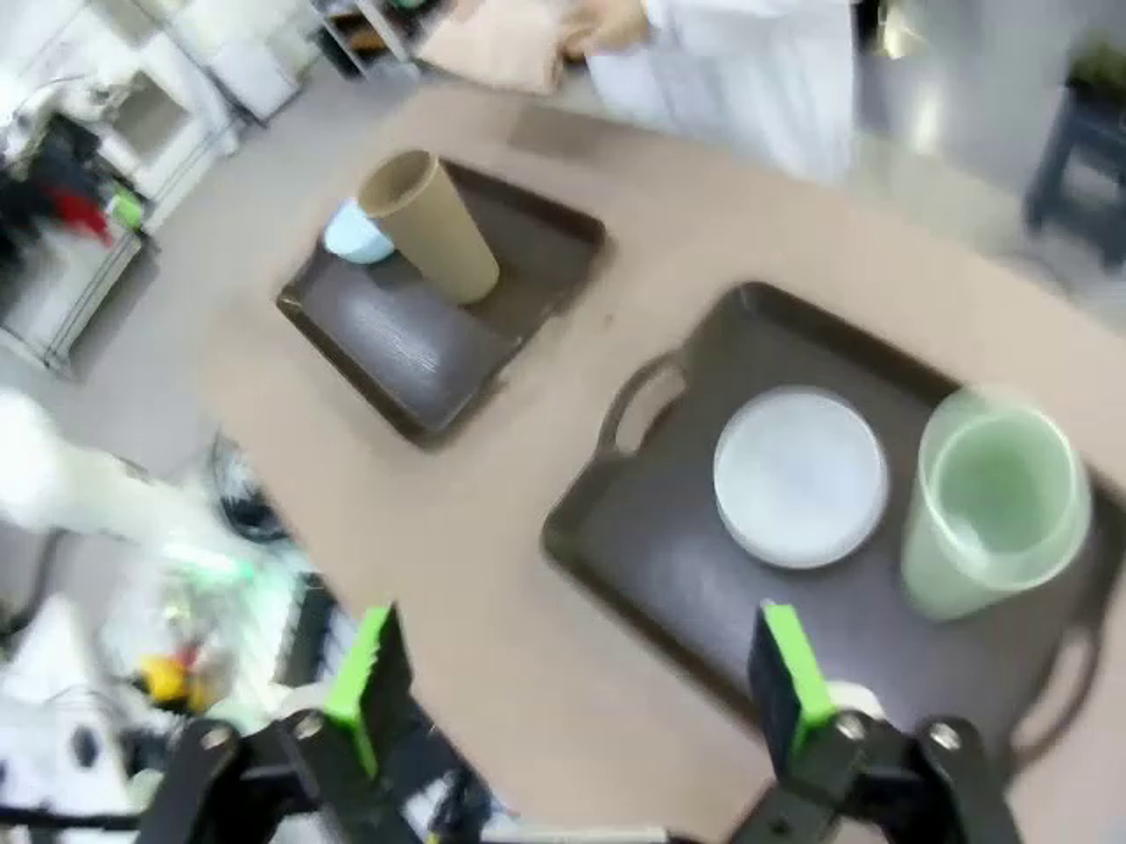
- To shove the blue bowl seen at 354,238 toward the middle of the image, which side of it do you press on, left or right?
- left
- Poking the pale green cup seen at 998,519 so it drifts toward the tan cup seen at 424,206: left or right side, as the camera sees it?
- right
